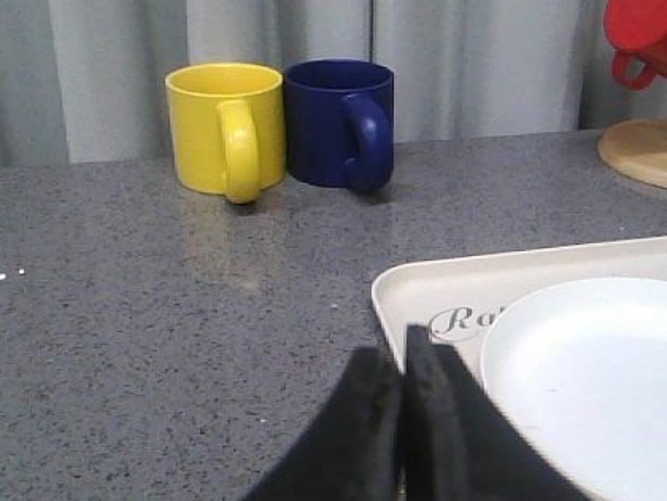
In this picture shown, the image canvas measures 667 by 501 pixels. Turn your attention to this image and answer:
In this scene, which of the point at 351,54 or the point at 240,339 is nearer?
the point at 240,339

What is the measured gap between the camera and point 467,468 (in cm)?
8.1

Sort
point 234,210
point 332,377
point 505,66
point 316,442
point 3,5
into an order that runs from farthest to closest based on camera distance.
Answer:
point 505,66, point 3,5, point 234,210, point 332,377, point 316,442

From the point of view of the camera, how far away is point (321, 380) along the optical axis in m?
0.407

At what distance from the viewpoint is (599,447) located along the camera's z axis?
354mm

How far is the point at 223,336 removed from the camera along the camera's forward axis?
17.53 inches

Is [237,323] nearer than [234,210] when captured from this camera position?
Yes

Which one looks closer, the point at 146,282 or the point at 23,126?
the point at 146,282

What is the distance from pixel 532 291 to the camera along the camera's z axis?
18.74 inches

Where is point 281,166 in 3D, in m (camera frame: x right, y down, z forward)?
(-0.041, -0.068, 0.631)

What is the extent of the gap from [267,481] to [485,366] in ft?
1.060

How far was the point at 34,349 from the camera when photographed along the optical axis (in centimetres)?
44.0

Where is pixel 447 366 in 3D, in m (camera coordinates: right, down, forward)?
(0.016, 0.016, 0.110)

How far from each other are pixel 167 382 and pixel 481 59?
1.412 feet

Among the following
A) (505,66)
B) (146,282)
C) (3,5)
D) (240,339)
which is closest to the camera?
(240,339)

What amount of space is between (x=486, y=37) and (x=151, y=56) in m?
0.291

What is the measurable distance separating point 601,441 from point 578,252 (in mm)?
172

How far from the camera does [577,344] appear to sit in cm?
42.4

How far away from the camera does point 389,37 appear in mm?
658

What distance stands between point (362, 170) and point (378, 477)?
500 mm

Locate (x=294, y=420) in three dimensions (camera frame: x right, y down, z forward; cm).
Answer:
(-1.8, 8.1, 38.0)

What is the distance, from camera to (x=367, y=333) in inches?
17.49

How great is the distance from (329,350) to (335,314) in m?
0.036
